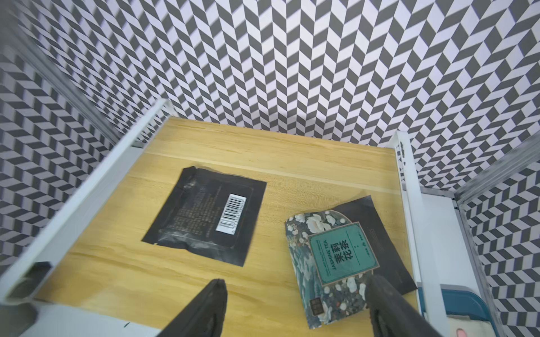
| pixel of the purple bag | not in this picture |
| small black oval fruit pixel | small black oval fruit not visible |
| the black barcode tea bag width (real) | 0.090 metres |
